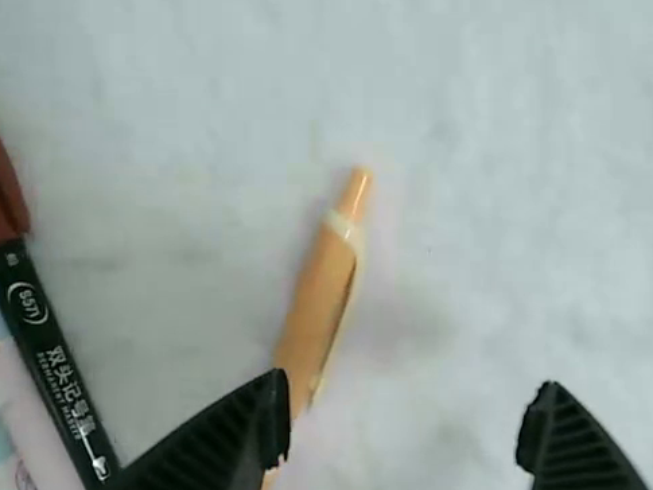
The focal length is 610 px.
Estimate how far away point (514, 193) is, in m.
0.15
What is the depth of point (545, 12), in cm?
13.8
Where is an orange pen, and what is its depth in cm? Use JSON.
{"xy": [321, 294], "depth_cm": 15.9}
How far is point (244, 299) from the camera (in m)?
0.16
